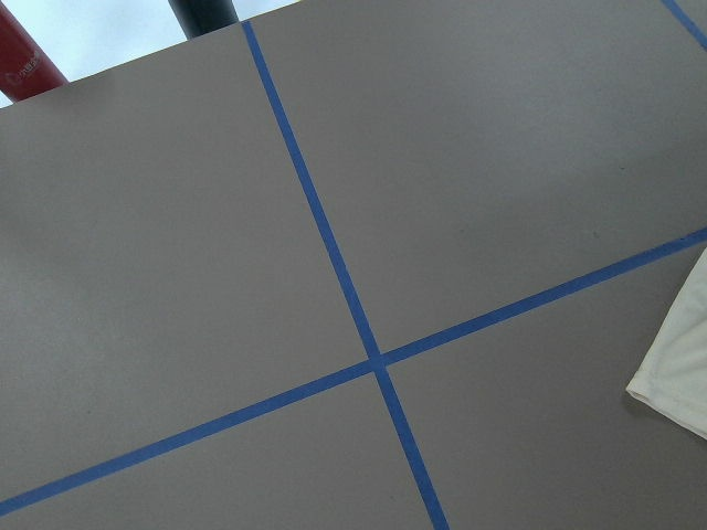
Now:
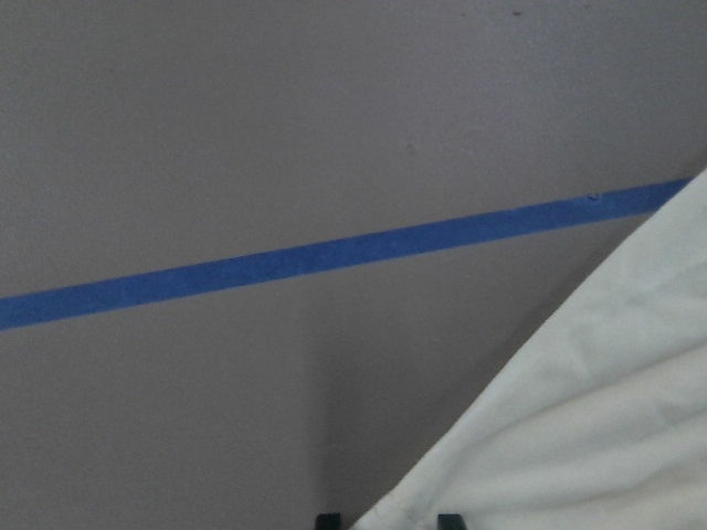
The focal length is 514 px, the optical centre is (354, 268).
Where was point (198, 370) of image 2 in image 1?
[541, 338]
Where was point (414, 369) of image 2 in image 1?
[629, 322]
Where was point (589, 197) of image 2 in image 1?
[681, 237]
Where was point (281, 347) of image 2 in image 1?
[571, 323]
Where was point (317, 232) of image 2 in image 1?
[569, 275]
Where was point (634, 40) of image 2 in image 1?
[679, 166]
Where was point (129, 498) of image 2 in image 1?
[532, 390]
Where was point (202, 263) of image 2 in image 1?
[527, 297]
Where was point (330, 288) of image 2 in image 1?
[583, 296]
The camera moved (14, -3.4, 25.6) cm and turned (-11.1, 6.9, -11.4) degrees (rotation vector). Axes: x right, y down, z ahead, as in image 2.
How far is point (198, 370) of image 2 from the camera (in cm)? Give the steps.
Match in image 1: (541, 338)
Lens distortion: small
Corrected for the turn = (541, 338) rotated by (11.1, -6.9, 11.4) degrees = (465, 266)
Shift in x = 465 - 198 = 267 px
Pixels from centre = 465 - 354 = 111 px
Depth = (focal length * move right - pixels from centre * move ahead) / shift = (514 * 14 - 111 * 25.6) / 267 = (7196 - 2841.6) / 267 = 4354.4 / 267 = 16.3 cm
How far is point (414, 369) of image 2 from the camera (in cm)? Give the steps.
Match in image 1: (629, 322)
Lens distortion: small
Corrected for the turn = (629, 322) rotated by (11.1, -6.9, 11.4) degrees = (546, 267)
Shift in x = 546 - 414 = 132 px
Pixels from centre = 546 - 354 = 192 px
Depth = (focal length * move right - pixels from centre * move ahead) / shift = (514 * 14 - 192 * 25.6) / 132 = (7196 - 4915.2) / 132 = 2280.8 / 132 = 17.3 cm
